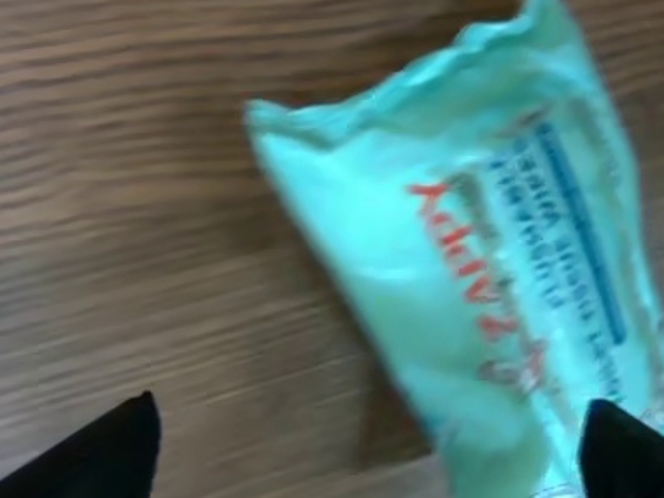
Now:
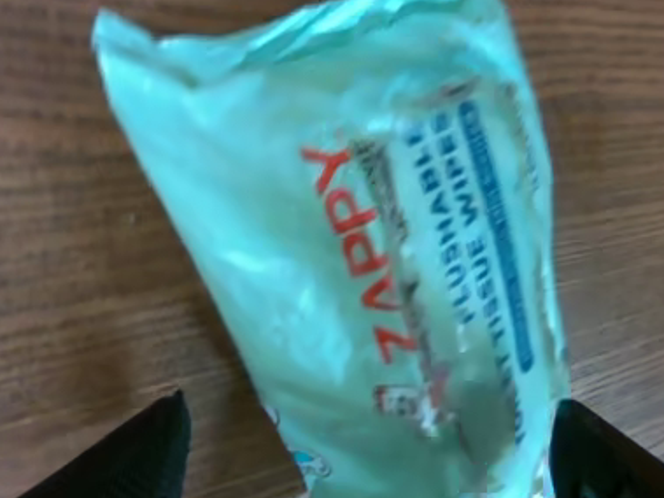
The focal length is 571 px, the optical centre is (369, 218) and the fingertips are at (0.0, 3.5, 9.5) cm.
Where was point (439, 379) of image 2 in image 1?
[537, 355]
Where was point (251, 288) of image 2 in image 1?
[380, 294]
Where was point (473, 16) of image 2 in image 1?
[547, 43]
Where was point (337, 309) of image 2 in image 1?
[446, 304]
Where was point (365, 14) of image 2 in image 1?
[450, 62]
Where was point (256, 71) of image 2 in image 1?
[369, 127]
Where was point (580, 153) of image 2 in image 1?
out of view
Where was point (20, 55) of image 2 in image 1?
[199, 132]
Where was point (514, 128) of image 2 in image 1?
[591, 136]
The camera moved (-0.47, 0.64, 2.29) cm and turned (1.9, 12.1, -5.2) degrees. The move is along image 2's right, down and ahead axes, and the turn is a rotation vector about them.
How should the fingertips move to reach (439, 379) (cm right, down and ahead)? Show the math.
Same point in image 1: (537, 355)
Lens distortion: small
Without the rotation = (537, 355) rotated by (-1.9, -12.1, 5.2) degrees = (400, 379)
Shift in x = 400 - 439 = -39 px
Pixels from centre = 400 - 369 = 31 px
Depth = (focal length · move right - pixels from centre · move ahead) / shift = (571 · (-0.47) - 31 · 2.29) / (-39) = (-268.37 - 70.99) / (-39) = -339.36 / (-39) = 8.7 cm
Right of the camera = (x - centre x) · depth / focal length = (439 - 369) · 8.7 / 571 = 1.1 cm
Down from the camera = (y - centre y) · depth / focal length = (379 - 218) · 8.7 / 571 = 2.5 cm
From the fingertips = (right, down, depth) - fingertips = (1.1, 2.5, 8.7) - (0.0, 3.5, 9.5) = (1.1, -1.0, -0.8) cm
Between the fingers? maybe
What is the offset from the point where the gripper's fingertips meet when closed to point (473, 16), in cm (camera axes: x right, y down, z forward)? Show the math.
Same point in image 1: (547, 43)
Lens distortion: small
Without the rotation = (547, 43) rotated by (-1.9, -12.1, 5.2) degrees = (434, 81)
Shift in y = 81 - 16 = 65 px
Pixels from centre = 81 - 218 = -137 px
Depth = (focal length · move down - pixels from centre · move ahead) / shift = (571 · 0.64 - (-137) · 2.29) / 65 = (365.44 - (-313.73)) / 65 = 679.17 / 65 = 10.4 cm
Right of the camera = (x - centre x) · depth / focal length = (473 - 369) · 10.4 / 571 = 1.9 cm
Down from the camera = (y - centre y) · depth / focal length = (16 - 218) · 10.4 / 571 = -3.7 cm
From the fingertips = (right, down, depth) - fingertips = (1.9, -3.7, 10.4) - (0.0, 3.5, 9.5) = (1.9, -7.2, 0.9) cm
Between the fingers? no
